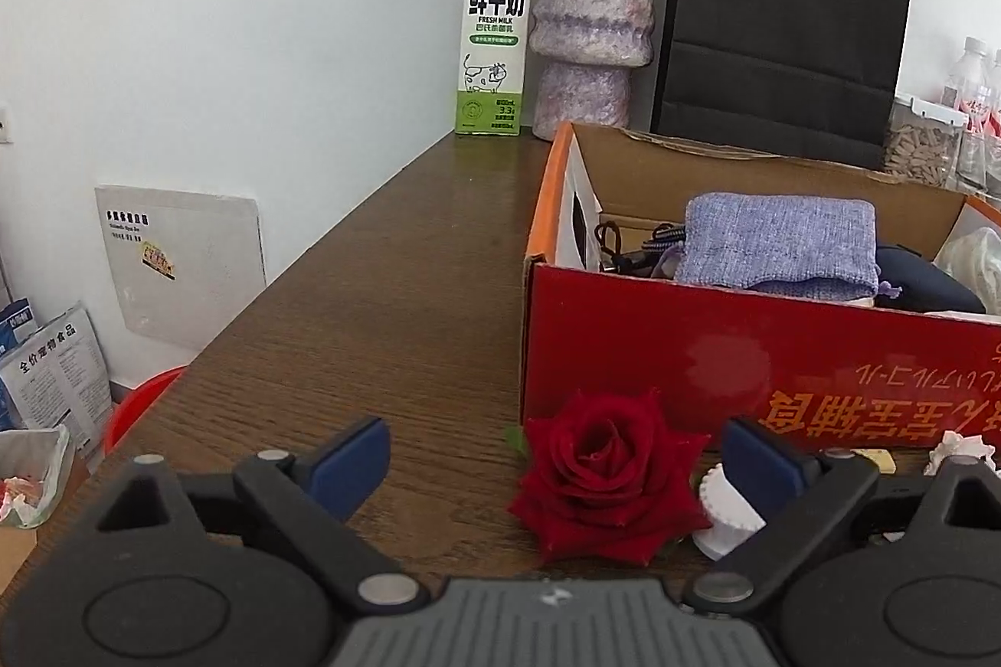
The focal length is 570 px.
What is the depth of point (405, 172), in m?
0.478
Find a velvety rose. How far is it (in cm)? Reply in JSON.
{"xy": [610, 473], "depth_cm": 15.2}
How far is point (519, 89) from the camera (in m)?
0.600
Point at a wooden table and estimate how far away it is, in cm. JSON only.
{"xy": [377, 289], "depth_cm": 29.6}
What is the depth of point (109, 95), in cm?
74.0
